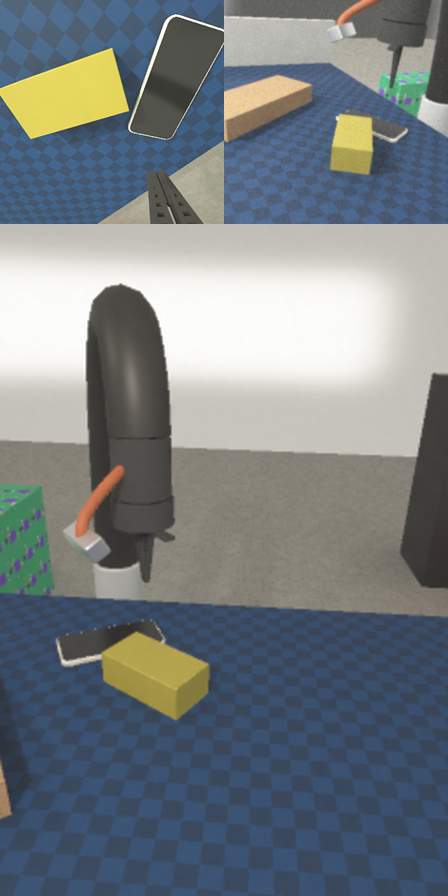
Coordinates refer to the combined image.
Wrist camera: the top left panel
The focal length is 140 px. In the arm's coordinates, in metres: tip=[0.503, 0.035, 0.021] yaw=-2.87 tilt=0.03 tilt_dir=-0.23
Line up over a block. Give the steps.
Block: at (67, 95)
Going straight down, the gripper lands at: (134, 116)
Error right in the image ≈ -0.077 m
Error up in the image ≈ 0.042 m
Image right, in the arm's axes = (cos(yaw), sin(yaw)) = (cos(-2.87), sin(-2.87)) = (-0.963, -0.268)
Image up, in the arm's axes = (-sin(yaw), cos(yaw)) = (0.268, -0.963)
Move = error right × image right + error up × image up = -0.077 × (-0.963, -0.268) + 0.042 × (0.268, -0.963) = (0.085, -0.020) m
Goal = tip + move = (0.503, 0.035) + (0.085, -0.020) = (0.588, 0.015) m
Length of the move = √(0.085² + (-0.020)²) = 0.087 m
Already lined up (within 0.02 m)? 0.087 ≥ 0.02, so no
